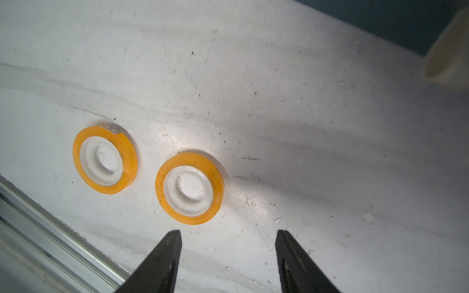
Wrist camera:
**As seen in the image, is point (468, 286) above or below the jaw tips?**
Below

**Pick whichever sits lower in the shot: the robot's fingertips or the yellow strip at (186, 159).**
The robot's fingertips

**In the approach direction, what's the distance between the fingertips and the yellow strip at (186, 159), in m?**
Roughly 0.041 m

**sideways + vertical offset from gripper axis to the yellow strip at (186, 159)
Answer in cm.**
Left by 3.2 cm, up by 2.6 cm

